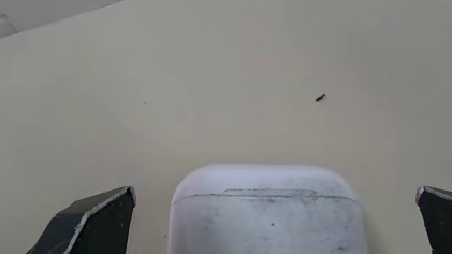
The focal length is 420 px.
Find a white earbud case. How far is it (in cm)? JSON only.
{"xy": [266, 245], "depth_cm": 11.5}
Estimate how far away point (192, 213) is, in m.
0.118
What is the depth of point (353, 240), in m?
0.117
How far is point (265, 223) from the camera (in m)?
0.118
